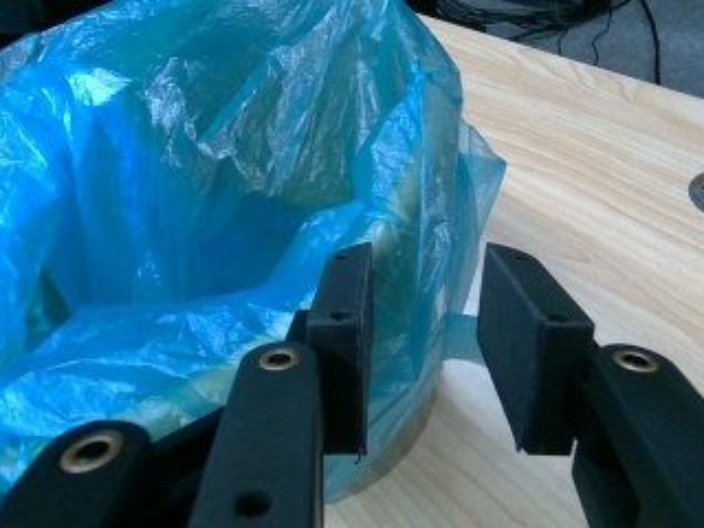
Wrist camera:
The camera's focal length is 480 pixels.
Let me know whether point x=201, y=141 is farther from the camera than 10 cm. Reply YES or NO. YES
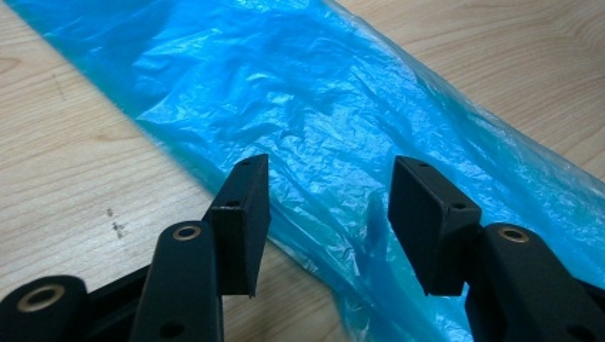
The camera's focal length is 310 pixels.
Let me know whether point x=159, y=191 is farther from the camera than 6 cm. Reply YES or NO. YES
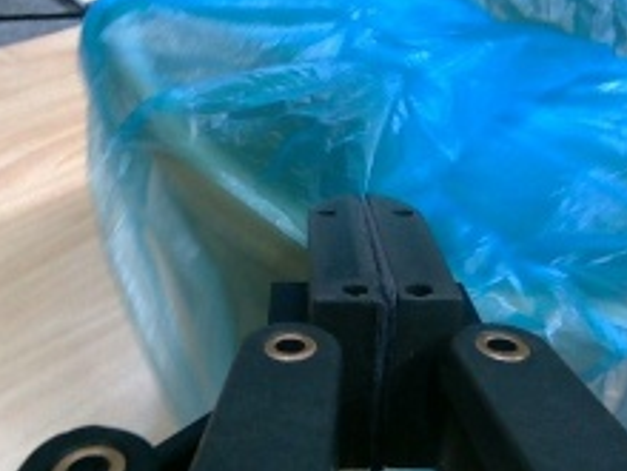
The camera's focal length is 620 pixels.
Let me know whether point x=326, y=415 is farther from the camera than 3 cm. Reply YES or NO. YES
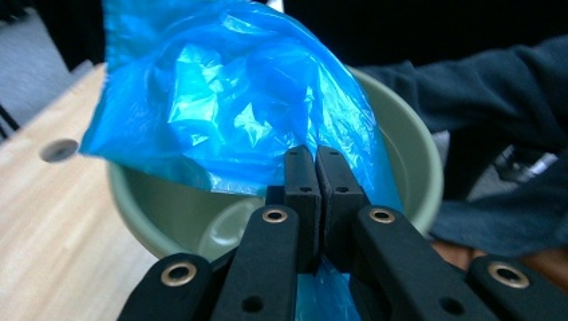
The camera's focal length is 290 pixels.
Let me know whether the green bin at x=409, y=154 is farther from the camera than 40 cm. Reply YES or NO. NO
